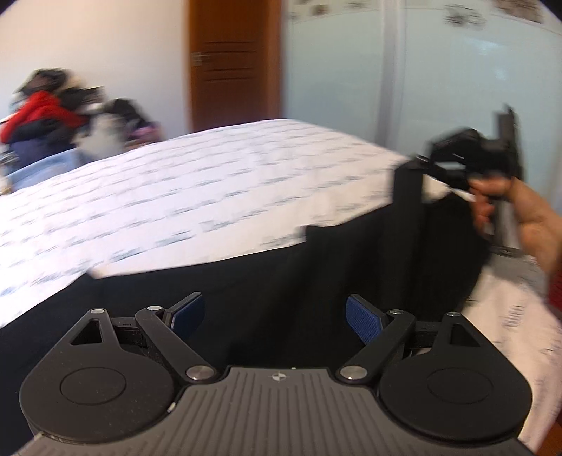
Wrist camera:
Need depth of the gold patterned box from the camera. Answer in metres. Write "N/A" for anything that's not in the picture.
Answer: N/A
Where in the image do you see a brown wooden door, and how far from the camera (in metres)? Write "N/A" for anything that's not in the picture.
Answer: <234, 63>, 2.04 m
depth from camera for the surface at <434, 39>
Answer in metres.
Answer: 0.57 m
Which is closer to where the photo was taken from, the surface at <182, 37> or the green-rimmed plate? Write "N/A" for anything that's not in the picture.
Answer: N/A
